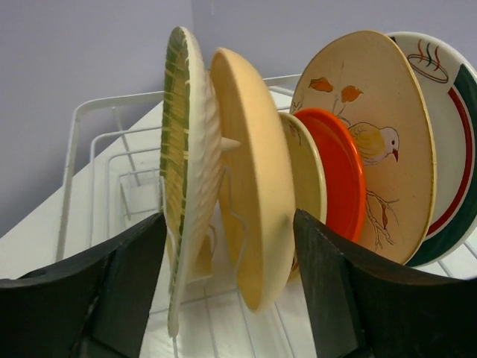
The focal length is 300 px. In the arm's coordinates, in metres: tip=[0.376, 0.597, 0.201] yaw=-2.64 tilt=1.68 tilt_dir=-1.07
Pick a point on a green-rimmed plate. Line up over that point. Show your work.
Green-rimmed plate: at (444, 74)
Spot straight below the gripper: (236, 333)
Gap right in the picture ≈ 0.146 m
Gap up in the picture ≈ 0.099 m
Picture right, in the arm's axes = (cos(yaw), sin(yaw)) = (cos(-2.64), sin(-2.64)) = (-0.877, -0.481)
Picture up, in the arm's axes = (-sin(yaw), cos(yaw)) = (0.481, -0.877)
Move = gap right × picture right + gap up × picture up = 0.146 × (-0.877, -0.481) + 0.099 × (0.481, -0.877) = (-0.080, -0.157) m
Target = tip + move = (0.376, 0.597) + (-0.080, -0.157) = (0.296, 0.440) m
Length of the move = √((-0.080)² + (-0.157)²) = 0.176 m
Lined up before moving (within 0.02 m)? 0.176 ≥ 0.02, so no
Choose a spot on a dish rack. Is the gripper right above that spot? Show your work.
Dish rack: at (218, 327)
Spot straight below the gripper: (236, 333)
Gap right in the picture ≈ -0.017 m
Gap up in the picture ≈ 0.005 m
Picture right, in the arm's axes = (cos(yaw), sin(yaw)) = (cos(-2.64), sin(-2.64)) = (-0.877, -0.481)
Picture up, in the arm's axes = (-sin(yaw), cos(yaw)) = (0.481, -0.877)
Move = gap right × picture right + gap up × picture up = -0.017 × (-0.877, -0.481) + 0.005 × (0.481, -0.877) = (0.017, 0.004) m
Target = tip + move = (0.376, 0.597) + (0.017, 0.004) = (0.393, 0.601) m
Length of the move = √(0.017² + 0.004²) = 0.017 m
Lined up (within 0.02 m)? 0.017 < 0.02, so yes
